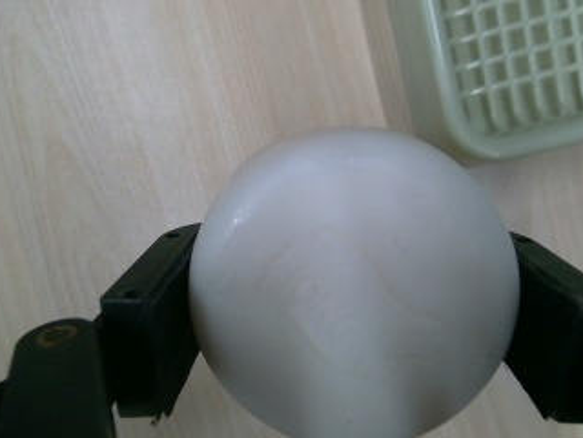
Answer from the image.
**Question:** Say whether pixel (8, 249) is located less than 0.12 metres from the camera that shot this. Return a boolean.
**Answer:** False

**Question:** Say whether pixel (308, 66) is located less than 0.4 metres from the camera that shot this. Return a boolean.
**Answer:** True

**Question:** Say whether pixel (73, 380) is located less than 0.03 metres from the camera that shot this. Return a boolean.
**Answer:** False

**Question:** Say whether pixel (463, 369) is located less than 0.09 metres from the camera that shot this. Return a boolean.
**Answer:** True

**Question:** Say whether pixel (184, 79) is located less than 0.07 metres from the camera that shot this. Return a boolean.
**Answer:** False

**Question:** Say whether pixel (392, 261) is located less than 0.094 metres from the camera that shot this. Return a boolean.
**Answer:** True

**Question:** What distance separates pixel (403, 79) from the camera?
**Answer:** Roughly 0.159 metres.

